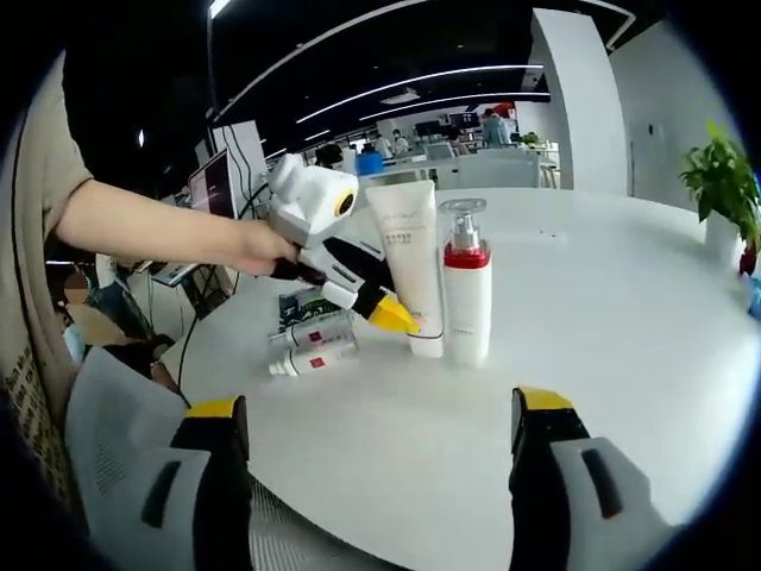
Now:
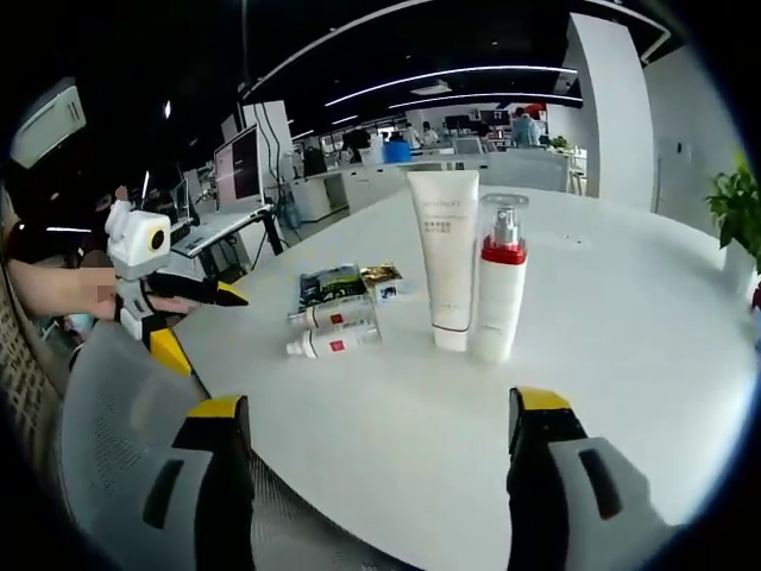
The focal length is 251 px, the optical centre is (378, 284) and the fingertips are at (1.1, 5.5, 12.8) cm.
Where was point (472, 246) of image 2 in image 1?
[435, 254]
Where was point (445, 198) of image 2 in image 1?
[404, 210]
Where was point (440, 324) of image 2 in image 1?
[414, 332]
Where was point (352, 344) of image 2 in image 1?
[331, 360]
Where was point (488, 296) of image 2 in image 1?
[455, 301]
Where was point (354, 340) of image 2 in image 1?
[333, 356]
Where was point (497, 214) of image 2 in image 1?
[455, 220]
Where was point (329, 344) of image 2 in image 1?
[309, 361]
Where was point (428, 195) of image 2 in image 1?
[387, 209]
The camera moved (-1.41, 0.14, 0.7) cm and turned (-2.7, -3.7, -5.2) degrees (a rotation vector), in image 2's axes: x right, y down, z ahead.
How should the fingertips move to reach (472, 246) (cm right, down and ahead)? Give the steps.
Match in image 1: (435, 254)
Lens distortion: too large to triangulate
Depth by eye ≈ 19.9 cm
Right of the camera ≈ 7.9 cm
Down from the camera ≈ -3.2 cm
From the fingertips = (right, down, depth) − fingertips = (7.9, -3.2, 19.9) − (1.1, 5.5, 12.8) = (6.8, -8.7, 7.1) cm
If I closed now, would that point be between the fingertips? no
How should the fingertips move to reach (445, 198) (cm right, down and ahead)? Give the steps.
Match in image 1: (404, 210)
Lens distortion: too large to triangulate
Depth by eye ≈ 18.8 cm
Right of the camera ≈ 5.3 cm
Down from the camera ≈ -6.9 cm
From the fingertips = (right, down, depth) − fingertips = (5.3, -6.9, 18.8) − (1.1, 5.5, 12.8) = (4.2, -12.4, 6.0) cm
If I closed now, would that point be between the fingertips? no
